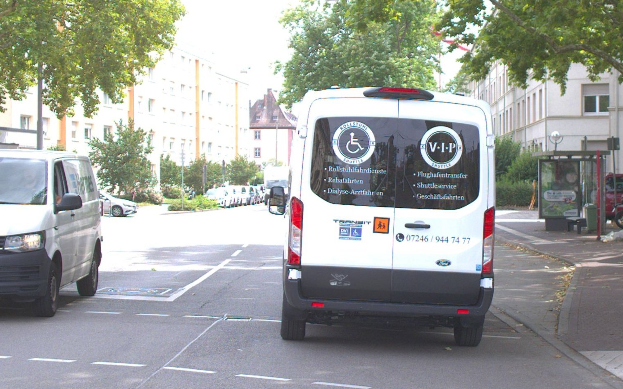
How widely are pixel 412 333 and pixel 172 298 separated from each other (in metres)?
6.22

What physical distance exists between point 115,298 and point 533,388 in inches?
348

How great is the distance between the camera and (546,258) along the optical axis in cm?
3254

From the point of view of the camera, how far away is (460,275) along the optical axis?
498 inches

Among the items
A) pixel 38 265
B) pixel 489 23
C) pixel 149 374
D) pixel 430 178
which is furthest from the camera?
pixel 489 23

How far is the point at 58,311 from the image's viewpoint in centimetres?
1643

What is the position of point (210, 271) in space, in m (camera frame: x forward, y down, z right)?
(25.90, 1.40, -1.85)

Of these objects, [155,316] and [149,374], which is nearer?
[149,374]

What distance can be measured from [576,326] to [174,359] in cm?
555

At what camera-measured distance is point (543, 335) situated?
15.6 meters

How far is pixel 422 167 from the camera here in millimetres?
12770

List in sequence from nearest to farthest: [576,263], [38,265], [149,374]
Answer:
[149,374] → [38,265] → [576,263]

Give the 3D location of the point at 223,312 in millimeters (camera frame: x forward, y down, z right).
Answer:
(17290, 1429, -1072)

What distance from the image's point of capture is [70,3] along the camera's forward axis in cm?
5878

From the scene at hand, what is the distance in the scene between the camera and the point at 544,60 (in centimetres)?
4492

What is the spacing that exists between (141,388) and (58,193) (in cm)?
753

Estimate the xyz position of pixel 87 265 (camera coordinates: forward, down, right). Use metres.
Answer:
(17.76, 0.88, -2.80)

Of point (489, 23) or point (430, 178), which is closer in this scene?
point (430, 178)

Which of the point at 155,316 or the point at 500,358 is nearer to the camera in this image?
the point at 500,358

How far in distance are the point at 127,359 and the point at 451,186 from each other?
323 centimetres

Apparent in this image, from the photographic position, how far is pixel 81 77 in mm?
64991

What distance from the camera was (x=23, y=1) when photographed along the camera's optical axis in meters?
56.8

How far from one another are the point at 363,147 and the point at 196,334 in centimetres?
295
